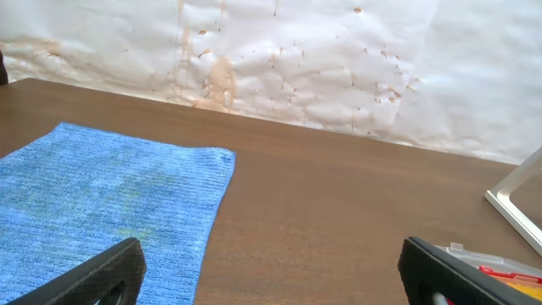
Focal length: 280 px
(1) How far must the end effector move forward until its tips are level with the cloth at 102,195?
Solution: ~193mm
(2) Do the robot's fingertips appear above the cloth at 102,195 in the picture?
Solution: no
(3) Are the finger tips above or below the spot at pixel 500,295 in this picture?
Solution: above
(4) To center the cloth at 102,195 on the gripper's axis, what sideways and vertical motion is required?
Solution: 213mm left and 122mm down
